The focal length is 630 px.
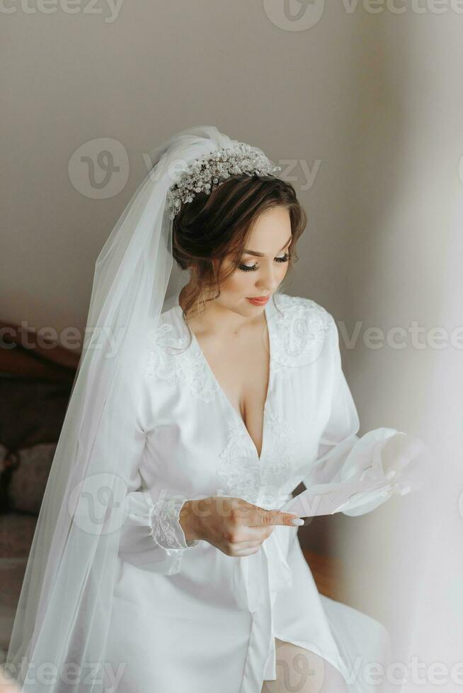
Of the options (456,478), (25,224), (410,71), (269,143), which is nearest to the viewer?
(456,478)

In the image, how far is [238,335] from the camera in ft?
4.27

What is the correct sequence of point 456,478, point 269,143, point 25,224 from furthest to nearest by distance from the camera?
1. point 25,224
2. point 269,143
3. point 456,478

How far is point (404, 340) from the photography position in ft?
4.24

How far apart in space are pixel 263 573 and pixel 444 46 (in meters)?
0.98

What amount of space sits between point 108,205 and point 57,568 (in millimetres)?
1053

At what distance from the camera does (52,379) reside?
6.03ft

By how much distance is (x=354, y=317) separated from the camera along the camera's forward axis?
150 centimetres

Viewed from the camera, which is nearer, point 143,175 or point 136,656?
point 136,656

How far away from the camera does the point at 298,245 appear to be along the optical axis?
62.5 inches

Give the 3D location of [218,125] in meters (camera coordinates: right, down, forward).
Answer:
(-0.03, -0.56, 1.61)

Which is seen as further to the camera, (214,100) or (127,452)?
(214,100)

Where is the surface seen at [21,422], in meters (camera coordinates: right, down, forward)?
(-0.58, 0.21, 1.75)

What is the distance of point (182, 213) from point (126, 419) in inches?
15.1

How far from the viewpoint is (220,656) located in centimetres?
116

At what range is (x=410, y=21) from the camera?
1.17m

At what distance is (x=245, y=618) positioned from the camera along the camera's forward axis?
3.84 feet

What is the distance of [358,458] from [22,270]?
50.0 inches

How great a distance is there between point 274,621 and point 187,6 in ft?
4.65

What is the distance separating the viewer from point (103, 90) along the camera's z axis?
67.6 inches

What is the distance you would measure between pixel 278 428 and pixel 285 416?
33 mm

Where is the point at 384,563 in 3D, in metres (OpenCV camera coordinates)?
(0.32, 0.46, 1.34)

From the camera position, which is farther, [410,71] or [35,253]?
[35,253]
